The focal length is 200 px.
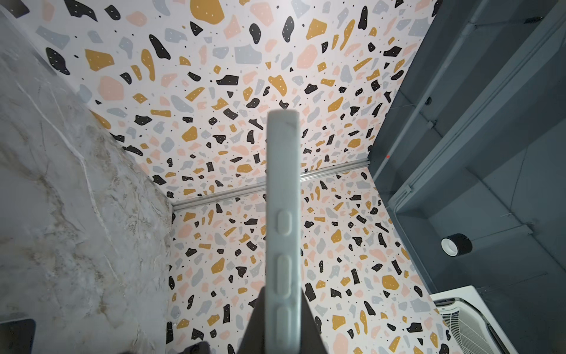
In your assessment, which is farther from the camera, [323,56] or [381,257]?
[381,257]

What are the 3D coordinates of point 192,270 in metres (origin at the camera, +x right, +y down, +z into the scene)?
(-0.333, 0.307, 0.756)

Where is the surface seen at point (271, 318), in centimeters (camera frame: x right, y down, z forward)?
(-0.3, 3.9, 6.3)

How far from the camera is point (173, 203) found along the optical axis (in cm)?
85.9

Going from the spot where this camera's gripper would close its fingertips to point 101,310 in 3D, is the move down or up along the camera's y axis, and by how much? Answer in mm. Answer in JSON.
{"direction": "down", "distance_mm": 185}

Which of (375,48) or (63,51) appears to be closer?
(63,51)

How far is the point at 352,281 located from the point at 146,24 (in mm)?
934

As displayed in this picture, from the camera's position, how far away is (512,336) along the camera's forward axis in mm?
1605

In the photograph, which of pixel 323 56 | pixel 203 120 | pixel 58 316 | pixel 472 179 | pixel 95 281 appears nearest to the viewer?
pixel 58 316

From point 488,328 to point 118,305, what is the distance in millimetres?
2600

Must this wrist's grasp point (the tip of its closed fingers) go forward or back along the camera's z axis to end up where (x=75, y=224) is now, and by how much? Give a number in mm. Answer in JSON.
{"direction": "forward", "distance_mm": 282}

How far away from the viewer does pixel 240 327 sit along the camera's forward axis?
2.205ft

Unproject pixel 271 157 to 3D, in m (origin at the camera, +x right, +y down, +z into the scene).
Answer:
(-0.003, -0.008, 0.065)

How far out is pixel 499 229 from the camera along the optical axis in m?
2.131

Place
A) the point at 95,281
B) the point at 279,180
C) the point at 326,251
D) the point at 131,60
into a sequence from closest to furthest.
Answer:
the point at 279,180
the point at 95,281
the point at 131,60
the point at 326,251

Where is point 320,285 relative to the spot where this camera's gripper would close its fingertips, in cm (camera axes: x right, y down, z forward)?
(15.6, 31.0, 65.9)

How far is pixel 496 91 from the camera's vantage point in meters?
1.670

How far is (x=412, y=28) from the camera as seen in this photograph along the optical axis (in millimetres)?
565

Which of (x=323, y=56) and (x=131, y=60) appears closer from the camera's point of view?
(x=131, y=60)

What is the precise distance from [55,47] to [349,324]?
3.398 feet

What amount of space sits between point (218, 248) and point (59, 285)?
49.7cm

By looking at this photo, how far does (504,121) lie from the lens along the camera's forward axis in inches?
72.76

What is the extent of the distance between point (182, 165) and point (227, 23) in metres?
0.453

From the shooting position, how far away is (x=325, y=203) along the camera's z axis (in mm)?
917

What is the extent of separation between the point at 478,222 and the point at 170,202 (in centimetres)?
318.7

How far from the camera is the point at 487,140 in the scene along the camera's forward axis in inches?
80.34

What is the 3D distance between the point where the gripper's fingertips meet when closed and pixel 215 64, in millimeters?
543
